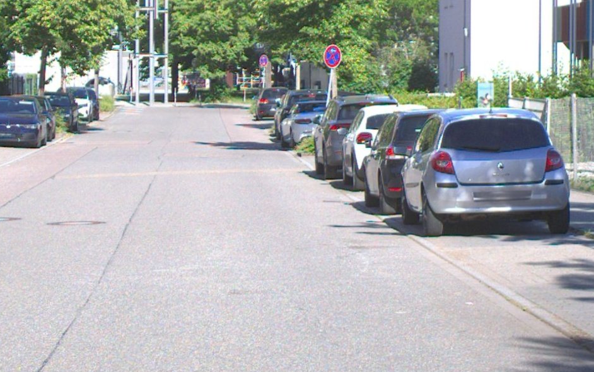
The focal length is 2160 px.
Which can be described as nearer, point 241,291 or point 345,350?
point 345,350

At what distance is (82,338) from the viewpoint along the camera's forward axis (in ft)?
47.8

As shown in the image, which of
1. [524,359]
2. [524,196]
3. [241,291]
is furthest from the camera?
[524,196]

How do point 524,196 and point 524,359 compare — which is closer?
point 524,359

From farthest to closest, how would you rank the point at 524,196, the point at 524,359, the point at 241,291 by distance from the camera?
the point at 524,196 > the point at 241,291 > the point at 524,359

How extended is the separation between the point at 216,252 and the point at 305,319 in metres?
6.89

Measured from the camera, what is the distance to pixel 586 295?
57.9 ft

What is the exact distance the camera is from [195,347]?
1425 centimetres

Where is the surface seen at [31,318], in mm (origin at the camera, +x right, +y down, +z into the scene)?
(-1977, 975, 16059)

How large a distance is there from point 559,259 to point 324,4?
3593cm

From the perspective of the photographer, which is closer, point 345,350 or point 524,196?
point 345,350

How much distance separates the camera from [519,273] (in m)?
20.0

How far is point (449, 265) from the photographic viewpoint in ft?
70.0

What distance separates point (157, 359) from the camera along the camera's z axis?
1338cm

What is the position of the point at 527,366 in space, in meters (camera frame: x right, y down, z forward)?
(1.39, 1.08, 13.14)

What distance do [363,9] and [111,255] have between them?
115 ft

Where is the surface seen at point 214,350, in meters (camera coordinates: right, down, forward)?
(-0.53, 1.04, 13.84)

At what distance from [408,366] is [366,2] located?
4490 cm

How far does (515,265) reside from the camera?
2080 cm

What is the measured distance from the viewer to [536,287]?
18643 mm

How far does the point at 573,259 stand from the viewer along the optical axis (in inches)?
835

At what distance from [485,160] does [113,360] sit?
40.2 ft

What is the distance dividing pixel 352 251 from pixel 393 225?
436 centimetres
